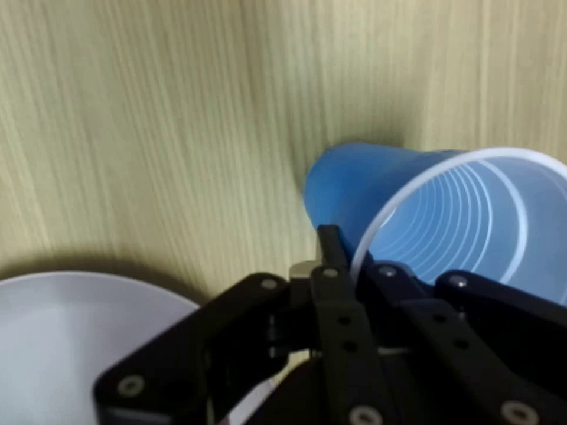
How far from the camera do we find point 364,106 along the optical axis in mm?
244

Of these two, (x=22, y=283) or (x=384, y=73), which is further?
(x=22, y=283)

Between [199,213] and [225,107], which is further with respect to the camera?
[199,213]

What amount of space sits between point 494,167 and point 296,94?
110 millimetres

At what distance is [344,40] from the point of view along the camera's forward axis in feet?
0.755

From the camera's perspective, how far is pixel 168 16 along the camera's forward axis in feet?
0.720

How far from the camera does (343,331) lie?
97 mm

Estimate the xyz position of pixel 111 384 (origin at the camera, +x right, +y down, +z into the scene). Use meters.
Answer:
(-0.034, 0.034, 0.085)

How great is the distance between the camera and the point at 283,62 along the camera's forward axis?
232 millimetres

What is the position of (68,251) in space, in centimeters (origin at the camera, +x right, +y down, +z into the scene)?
(-13.6, 2.5, 26.7)

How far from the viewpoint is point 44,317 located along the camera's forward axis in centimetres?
28.0

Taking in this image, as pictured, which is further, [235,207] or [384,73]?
[235,207]

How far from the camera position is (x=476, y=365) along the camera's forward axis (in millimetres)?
86

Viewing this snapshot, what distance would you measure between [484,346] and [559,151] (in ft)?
0.708

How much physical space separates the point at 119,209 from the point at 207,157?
0.064m

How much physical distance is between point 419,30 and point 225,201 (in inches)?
5.55

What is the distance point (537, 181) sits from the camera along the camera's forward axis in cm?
15.8

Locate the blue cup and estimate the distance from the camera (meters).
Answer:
(342, 182), 0.186 meters
